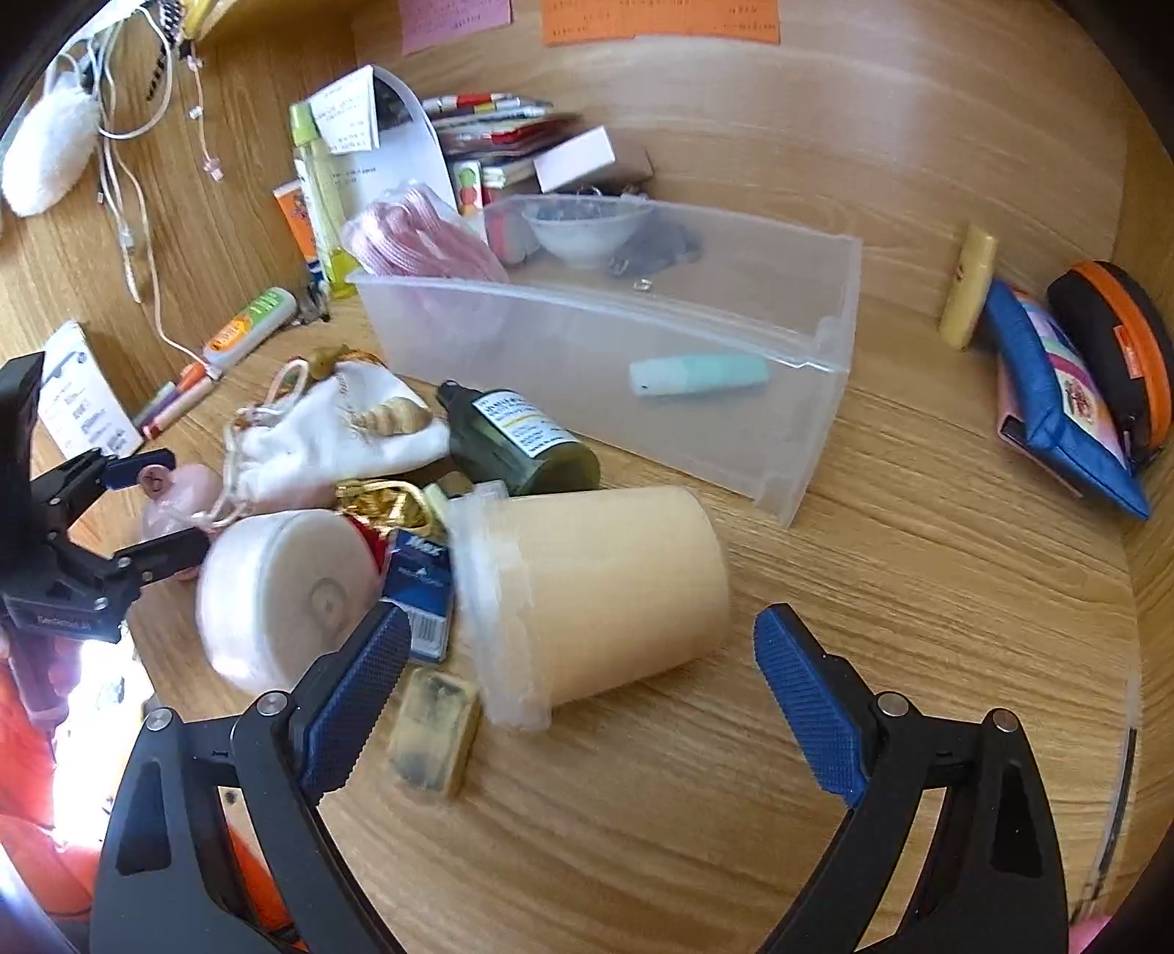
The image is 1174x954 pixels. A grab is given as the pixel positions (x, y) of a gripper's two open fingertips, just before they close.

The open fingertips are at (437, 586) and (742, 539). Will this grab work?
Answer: Yes

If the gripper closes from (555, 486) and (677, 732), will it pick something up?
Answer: Yes

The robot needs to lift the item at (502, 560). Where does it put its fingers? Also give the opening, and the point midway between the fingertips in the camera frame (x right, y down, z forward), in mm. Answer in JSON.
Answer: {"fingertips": [[440, 644], [733, 536]], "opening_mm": 88, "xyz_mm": [4, 28, 120]}

